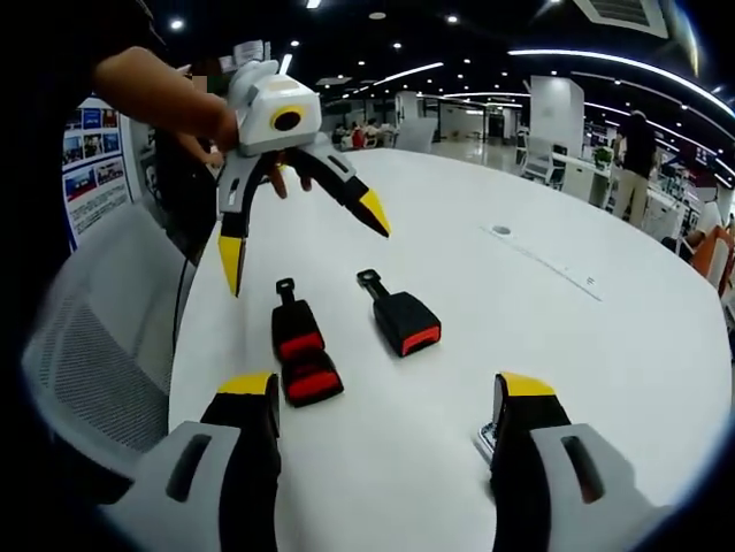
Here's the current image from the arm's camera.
From the camera's point of view, which is nearer: the spot at pixel (444,115) or the spot at pixel (224,314)? the spot at pixel (224,314)
How far does the camera sit from the spot at pixel (485,376), in meters? 0.197 m
Which has the lower depth value, the spot at pixel (503,420) or the spot at pixel (408,395)? the spot at pixel (503,420)
Find the distance between the spot at pixel (485,376) and the spot at pixel (387,137). Give it in meters. 5.687 m
From where this photo was taken, how far away is the spot at pixel (387,137), in meters? 4.865 m
